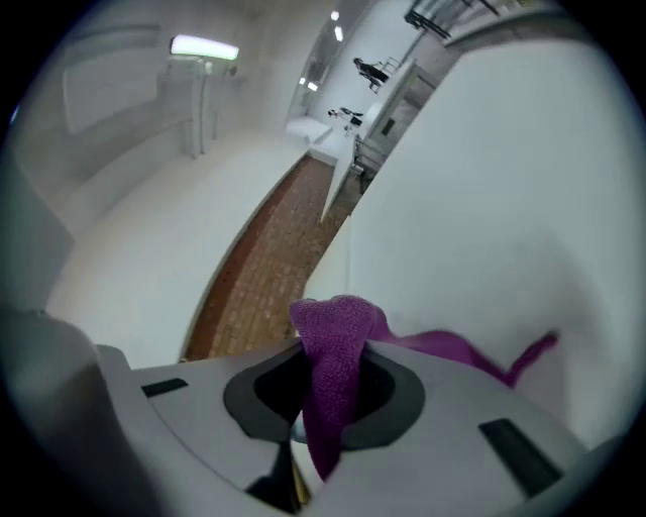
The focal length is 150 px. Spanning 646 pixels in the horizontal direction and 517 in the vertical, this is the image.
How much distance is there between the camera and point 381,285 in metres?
0.248

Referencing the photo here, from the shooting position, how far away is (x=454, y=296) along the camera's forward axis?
123mm

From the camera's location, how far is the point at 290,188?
6.574ft

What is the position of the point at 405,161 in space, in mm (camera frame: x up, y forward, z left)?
(219, 274, -169)

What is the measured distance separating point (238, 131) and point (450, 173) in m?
3.713

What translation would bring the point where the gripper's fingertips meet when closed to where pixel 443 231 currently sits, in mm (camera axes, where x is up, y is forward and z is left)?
(90, 51, -148)

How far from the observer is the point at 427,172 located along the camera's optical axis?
0.204m

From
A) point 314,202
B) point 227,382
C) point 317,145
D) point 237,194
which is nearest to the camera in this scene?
point 227,382

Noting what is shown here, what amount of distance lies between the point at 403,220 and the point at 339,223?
1.778 meters

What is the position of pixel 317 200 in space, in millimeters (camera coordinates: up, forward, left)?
(879, 2075, 138)

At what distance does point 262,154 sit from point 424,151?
2.623 metres

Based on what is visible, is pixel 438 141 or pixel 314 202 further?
pixel 314 202

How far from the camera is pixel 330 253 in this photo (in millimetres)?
590

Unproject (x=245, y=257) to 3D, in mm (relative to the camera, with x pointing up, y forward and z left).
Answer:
(38, 1252, 717)

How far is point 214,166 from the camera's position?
153.1 centimetres

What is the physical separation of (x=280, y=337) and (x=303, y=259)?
741mm

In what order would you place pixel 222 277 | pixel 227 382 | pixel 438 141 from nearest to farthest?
pixel 227 382
pixel 438 141
pixel 222 277

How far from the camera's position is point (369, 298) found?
10.43 inches

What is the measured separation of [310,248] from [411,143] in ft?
4.445

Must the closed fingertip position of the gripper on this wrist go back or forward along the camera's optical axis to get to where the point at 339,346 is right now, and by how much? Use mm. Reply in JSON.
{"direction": "back", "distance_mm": 34}

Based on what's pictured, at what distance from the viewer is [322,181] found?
8.045ft

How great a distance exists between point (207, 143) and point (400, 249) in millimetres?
3173

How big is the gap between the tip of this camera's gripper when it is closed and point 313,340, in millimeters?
32

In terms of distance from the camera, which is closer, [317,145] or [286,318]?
[286,318]

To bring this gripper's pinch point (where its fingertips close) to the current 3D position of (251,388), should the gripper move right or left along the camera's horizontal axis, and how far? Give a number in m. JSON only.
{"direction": "left", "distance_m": 0.026}

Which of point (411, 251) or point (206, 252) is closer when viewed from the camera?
point (411, 251)

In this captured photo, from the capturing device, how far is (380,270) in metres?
0.264
